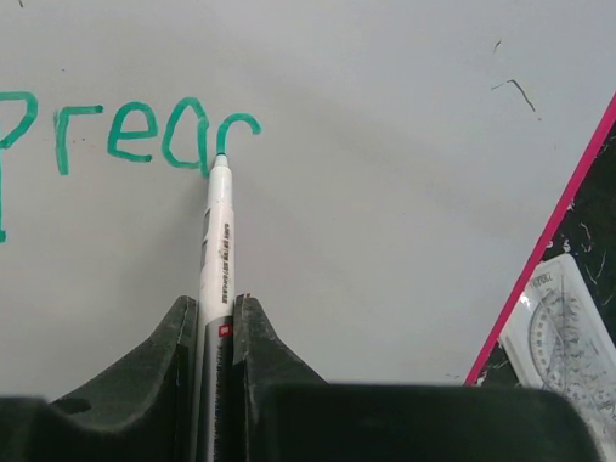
What is the depth value of the spot at pixel (x=300, y=333) (millimeters)? -> Around 255 mm.
Can you tell if the spot at pixel (x=406, y=282) is more than 500 mm away from the camera? -> no
how about the spot at pixel (x=58, y=23), is it farther than 200 mm from the camera -> no
I want to know how far the spot at pixel (x=407, y=125) is from the spot at pixel (x=230, y=280). Measure in millimeters. -> ~93 mm
Determine the distance from the spot at pixel (x=523, y=265) to the spot at pixel (x=58, y=23). Measure in millimeters. -> Around 223 mm, point to point.
what depth is the spot at pixel (x=557, y=259) at
Measure in millimeters. -> I'd say 414 mm.
